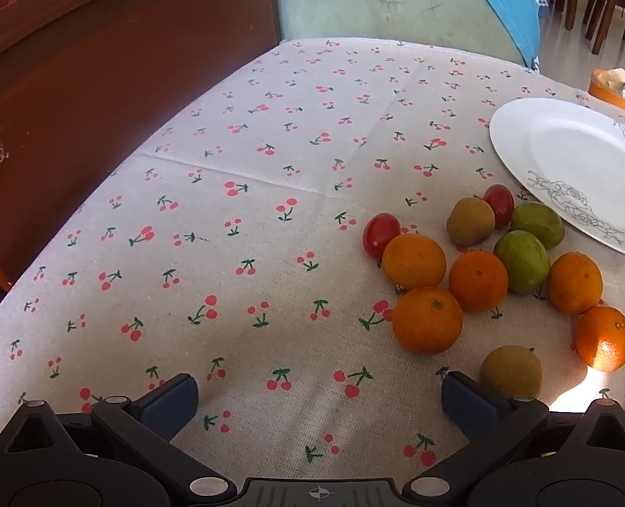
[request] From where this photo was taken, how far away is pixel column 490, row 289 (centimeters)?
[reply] Approximately 16.2 centimeters.
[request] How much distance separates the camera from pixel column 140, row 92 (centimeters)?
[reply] Its depth is about 28.9 centimeters.
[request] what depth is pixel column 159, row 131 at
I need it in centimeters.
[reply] Pixel column 159, row 131 sits about 30.2 centimeters away.
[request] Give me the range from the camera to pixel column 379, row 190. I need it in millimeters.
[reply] 231 millimeters from the camera.
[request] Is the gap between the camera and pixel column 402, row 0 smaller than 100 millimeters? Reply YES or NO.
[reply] NO.
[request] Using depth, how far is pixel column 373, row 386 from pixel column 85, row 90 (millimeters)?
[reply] roughly 291 millimeters
